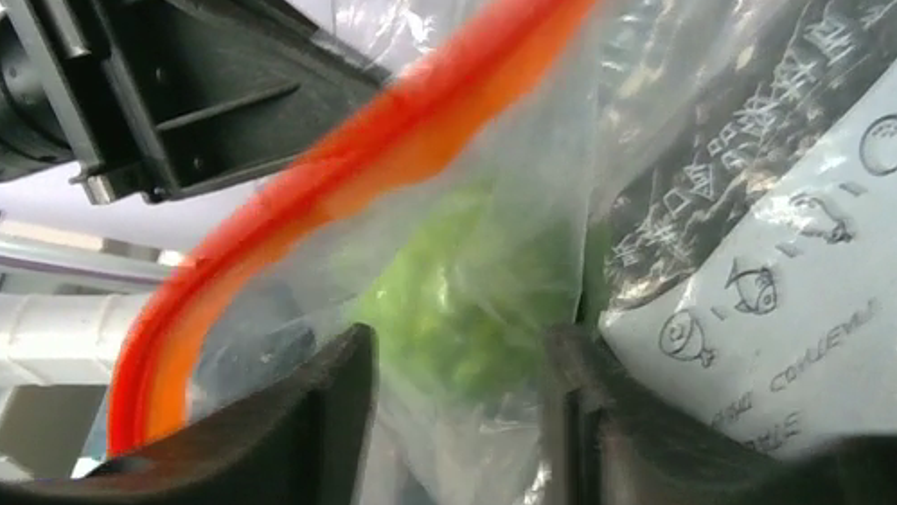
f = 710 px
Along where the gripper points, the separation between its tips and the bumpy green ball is 1.5cm.
